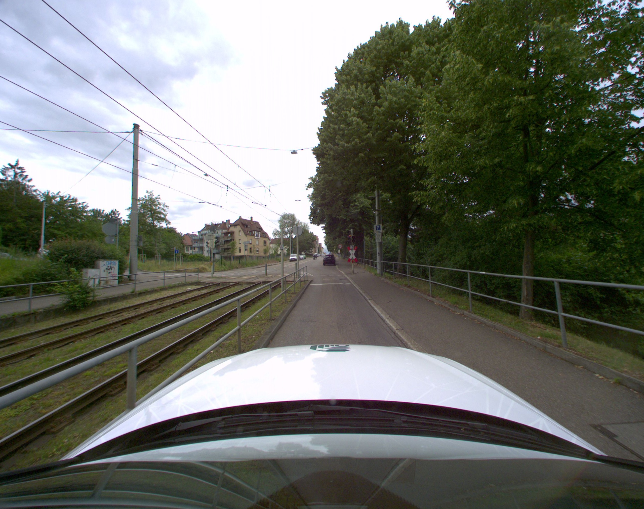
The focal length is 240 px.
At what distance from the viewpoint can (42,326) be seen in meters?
7.48

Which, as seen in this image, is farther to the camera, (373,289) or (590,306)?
(373,289)

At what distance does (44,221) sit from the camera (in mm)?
38709

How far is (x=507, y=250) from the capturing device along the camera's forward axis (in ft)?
20.7

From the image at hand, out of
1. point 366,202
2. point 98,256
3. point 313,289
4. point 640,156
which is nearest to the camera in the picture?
point 640,156

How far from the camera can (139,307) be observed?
32.4 ft

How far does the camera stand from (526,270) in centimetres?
644

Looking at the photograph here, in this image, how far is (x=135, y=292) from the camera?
11.7m

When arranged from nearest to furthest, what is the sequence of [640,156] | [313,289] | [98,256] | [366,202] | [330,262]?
1. [640,156]
2. [313,289]
3. [98,256]
4. [366,202]
5. [330,262]

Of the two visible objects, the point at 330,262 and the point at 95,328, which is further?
the point at 330,262

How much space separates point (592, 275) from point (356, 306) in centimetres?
675

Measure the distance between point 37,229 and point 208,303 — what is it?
48243mm

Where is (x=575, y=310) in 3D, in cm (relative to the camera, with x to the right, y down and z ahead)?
(668, 153, 646)

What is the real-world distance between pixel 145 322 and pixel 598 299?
13.4 meters

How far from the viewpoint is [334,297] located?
873 centimetres

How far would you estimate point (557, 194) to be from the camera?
14.9 ft

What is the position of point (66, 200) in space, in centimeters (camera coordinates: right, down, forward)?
(-4469, -898, 4137)

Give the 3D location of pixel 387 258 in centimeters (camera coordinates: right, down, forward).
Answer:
(543, 45, 2141)

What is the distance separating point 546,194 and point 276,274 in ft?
63.9

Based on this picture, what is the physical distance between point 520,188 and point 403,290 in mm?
5062

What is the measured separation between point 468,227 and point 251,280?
46.4 feet

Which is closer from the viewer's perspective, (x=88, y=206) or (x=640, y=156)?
(x=640, y=156)

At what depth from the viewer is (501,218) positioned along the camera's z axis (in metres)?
7.25
